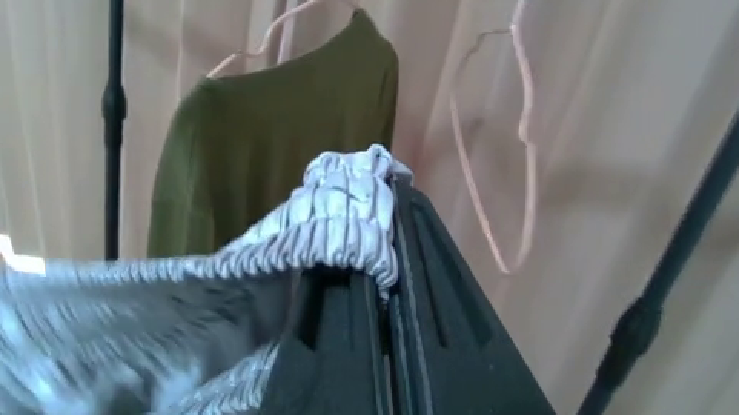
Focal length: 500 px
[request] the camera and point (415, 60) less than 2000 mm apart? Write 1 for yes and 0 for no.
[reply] 1
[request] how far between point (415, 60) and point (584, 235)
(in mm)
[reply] 371 mm
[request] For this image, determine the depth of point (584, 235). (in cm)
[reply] 78.2 cm
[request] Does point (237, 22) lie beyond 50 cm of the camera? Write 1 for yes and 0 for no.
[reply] 1
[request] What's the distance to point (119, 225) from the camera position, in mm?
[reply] 1100 mm
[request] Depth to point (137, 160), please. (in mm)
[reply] 1008 mm
